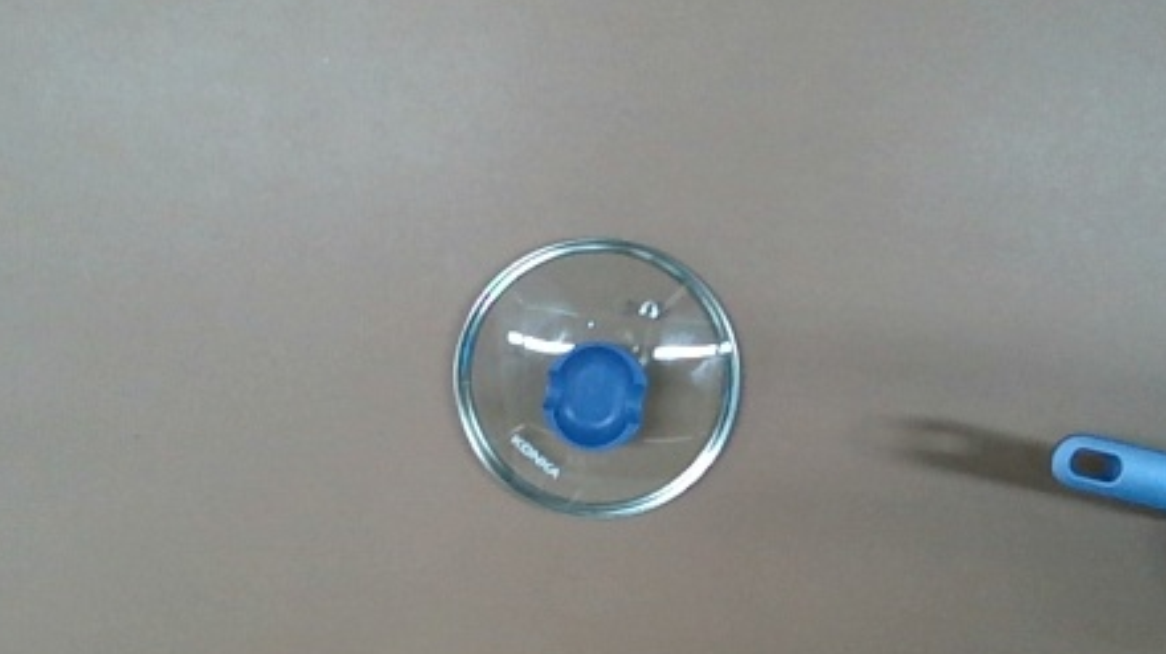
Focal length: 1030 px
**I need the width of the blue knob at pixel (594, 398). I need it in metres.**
0.053

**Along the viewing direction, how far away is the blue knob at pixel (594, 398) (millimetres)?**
574

